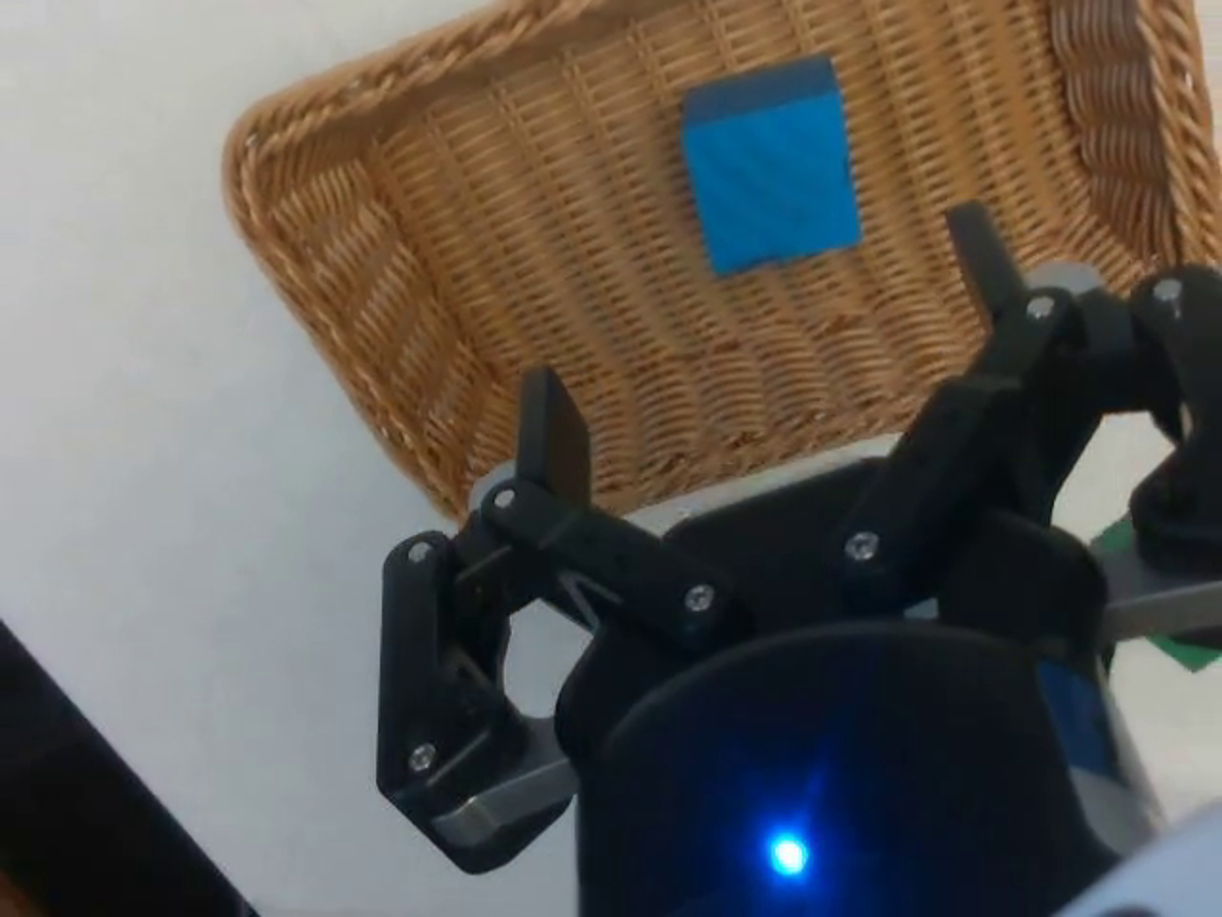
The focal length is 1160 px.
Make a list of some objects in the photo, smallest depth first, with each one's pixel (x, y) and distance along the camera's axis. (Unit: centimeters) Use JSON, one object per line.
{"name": "blue cube", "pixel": [768, 155], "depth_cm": 36.8}
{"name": "brown wicker basket", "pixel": [451, 213], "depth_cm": 44.1}

